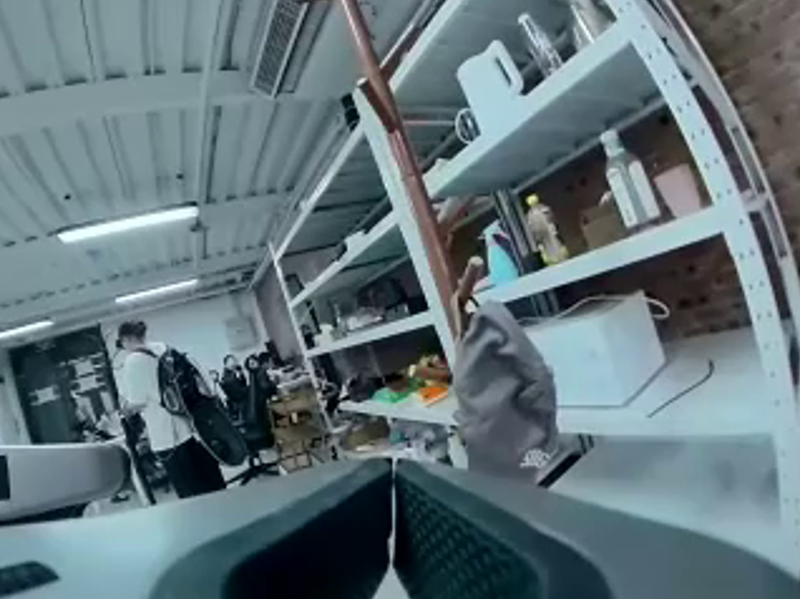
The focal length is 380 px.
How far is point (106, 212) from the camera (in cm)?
319.9
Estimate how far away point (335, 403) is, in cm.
277.0
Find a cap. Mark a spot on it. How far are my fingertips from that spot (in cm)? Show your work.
Where the fingertips would meet: at (367, 458), depth: about 10.7 cm
Cap: at (504, 381), depth: about 42.9 cm
Ahead = object depth - fingertip depth = 42.9 - 10.7 = 32.2 cm
Right of the fingertips: about 14.1 cm
Down from the fingertips: about 6.7 cm
Straight-line distance = sqrt(ahead^2 + right^2 + down^2) = sqrt(32.2^2 + 14.1^2 + 6.7^2) = 35.8 cm
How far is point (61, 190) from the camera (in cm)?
256.3
